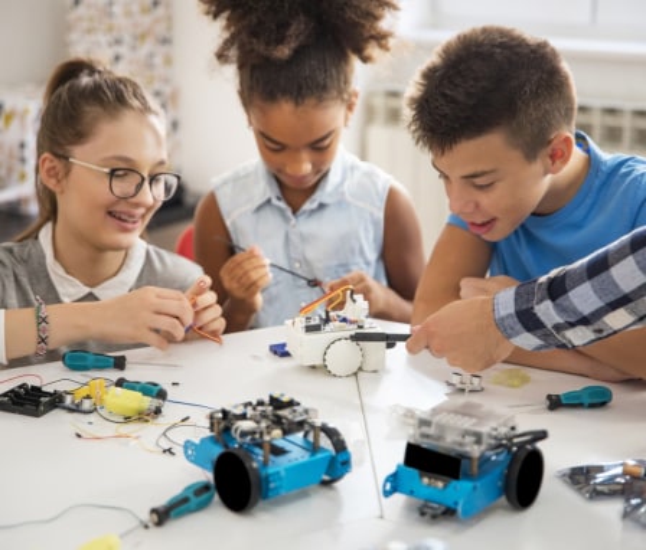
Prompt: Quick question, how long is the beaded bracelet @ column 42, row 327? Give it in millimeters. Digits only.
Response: 68

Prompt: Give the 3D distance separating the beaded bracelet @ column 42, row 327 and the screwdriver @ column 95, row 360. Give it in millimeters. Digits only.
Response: 88

